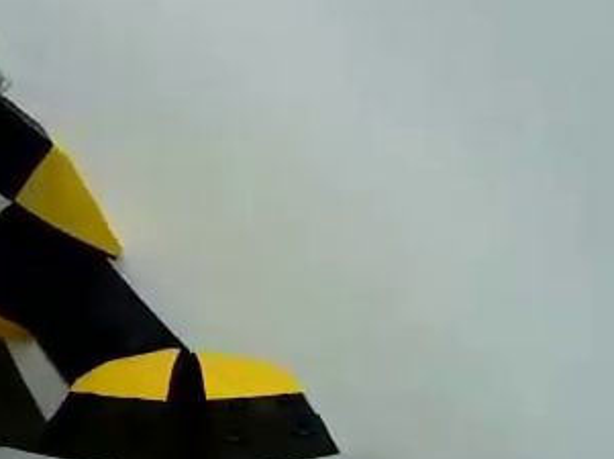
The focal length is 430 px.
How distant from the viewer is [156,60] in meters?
0.164

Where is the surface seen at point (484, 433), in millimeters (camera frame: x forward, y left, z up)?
(136, -69, -75)

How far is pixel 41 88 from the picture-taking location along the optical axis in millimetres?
159

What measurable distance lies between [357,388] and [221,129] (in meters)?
0.107

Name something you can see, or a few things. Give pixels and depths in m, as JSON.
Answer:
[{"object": "white table", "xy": [415, 74], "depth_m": 0.166}, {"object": "remote control", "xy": [88, 290], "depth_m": 0.133}]

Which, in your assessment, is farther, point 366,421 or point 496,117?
point 496,117

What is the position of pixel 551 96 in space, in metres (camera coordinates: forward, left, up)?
(0.166, -0.115, 0.051)

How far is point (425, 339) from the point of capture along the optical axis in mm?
143

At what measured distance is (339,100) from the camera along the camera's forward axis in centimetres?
16.2

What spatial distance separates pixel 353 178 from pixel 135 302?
88 mm

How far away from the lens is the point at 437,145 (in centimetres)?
15.9

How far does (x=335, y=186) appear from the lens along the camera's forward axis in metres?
0.154

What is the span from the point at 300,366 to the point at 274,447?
0.221 ft

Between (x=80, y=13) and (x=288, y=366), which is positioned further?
(x=80, y=13)

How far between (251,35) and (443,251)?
11.6 cm

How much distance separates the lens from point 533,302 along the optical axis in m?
0.147

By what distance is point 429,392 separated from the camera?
13.9cm

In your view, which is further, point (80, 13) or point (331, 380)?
point (80, 13)
